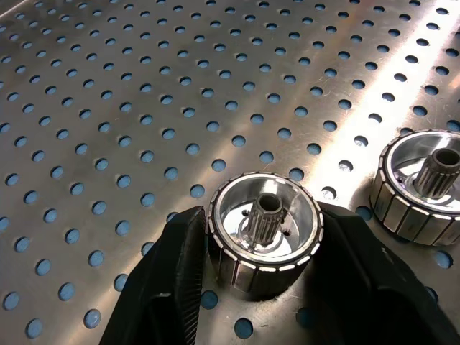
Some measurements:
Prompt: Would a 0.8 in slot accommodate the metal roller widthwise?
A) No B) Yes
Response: A

